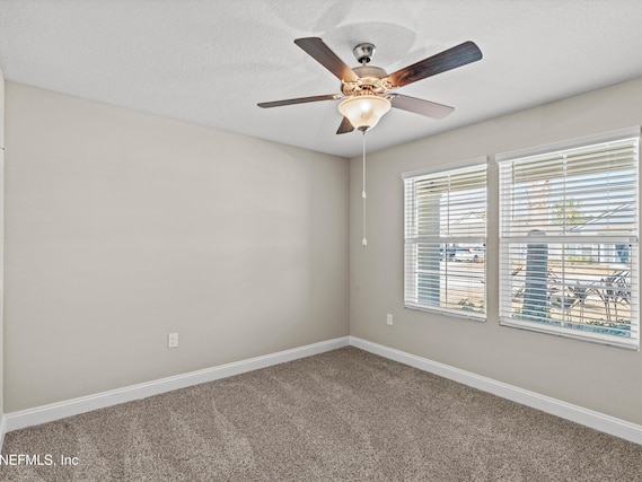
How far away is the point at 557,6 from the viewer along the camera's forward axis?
1742mm

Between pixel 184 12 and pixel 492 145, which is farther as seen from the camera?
pixel 492 145

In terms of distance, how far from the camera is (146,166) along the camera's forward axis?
3.07 m

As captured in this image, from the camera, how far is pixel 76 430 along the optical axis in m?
2.51

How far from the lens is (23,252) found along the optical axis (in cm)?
252

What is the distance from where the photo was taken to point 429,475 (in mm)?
2112

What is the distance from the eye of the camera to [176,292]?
10.6 feet

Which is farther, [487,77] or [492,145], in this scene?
[492,145]

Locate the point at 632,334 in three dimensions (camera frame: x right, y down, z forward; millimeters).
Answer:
(2064, 622, 2522)

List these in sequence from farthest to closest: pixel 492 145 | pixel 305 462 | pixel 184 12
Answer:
pixel 492 145 > pixel 305 462 > pixel 184 12

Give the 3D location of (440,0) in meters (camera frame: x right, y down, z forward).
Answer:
(0.54, -1.08, 1.70)

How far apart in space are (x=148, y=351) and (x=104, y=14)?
2.44m

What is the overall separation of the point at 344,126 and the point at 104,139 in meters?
1.86

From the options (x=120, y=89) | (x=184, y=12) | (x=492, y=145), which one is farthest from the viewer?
(x=492, y=145)

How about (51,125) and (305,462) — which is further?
(51,125)

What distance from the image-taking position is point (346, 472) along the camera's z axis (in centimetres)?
213

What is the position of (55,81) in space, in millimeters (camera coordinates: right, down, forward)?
(-1790, -1073, 2499)

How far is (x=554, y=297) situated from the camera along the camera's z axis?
290 centimetres

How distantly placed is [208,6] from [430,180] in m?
2.67

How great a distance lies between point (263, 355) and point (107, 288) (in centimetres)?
164

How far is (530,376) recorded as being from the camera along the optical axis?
3001mm

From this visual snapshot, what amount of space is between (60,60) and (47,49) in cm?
12

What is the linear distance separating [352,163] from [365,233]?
0.90 metres
